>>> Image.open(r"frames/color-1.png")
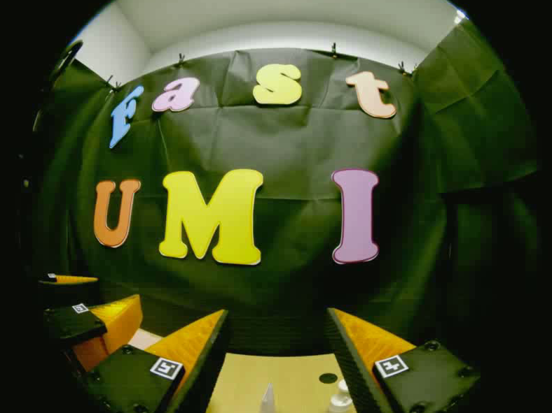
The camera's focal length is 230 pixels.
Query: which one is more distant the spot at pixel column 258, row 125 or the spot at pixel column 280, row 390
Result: The spot at pixel column 258, row 125.
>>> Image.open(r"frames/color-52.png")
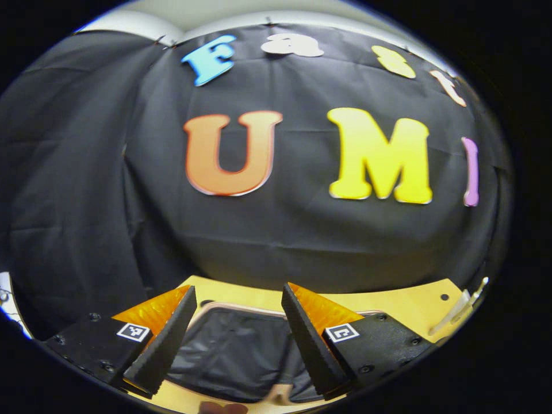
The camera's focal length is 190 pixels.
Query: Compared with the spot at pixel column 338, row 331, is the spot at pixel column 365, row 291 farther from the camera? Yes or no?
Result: Yes.
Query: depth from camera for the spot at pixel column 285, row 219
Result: 48.7 cm.
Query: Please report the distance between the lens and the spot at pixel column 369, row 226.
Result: 45.3 cm.
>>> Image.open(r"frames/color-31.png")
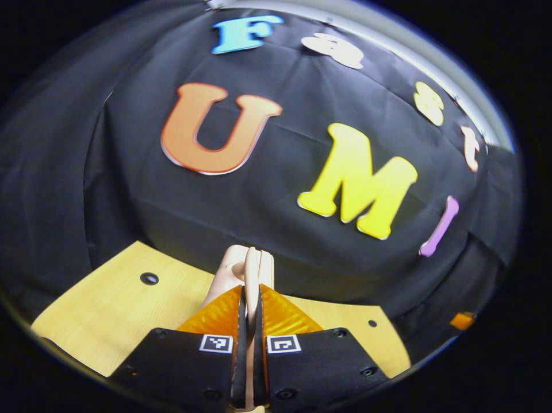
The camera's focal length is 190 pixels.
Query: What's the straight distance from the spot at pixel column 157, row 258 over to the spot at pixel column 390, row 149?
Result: 82.5 cm.
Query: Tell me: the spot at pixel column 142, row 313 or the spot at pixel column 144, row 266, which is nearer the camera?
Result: The spot at pixel column 142, row 313.
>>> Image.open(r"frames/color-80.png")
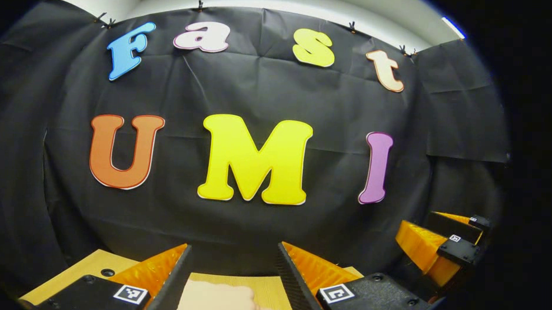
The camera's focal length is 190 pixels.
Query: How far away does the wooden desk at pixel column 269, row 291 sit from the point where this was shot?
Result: 46.3 cm.
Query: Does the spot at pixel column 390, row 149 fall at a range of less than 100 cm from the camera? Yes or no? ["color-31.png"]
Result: Yes.
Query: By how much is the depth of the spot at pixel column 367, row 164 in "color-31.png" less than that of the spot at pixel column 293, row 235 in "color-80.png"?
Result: 8.5 cm.
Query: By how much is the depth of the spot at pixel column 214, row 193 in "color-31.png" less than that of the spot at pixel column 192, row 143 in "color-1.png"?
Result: 30.7 cm.
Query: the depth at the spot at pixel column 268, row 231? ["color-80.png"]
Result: 54.1 cm.
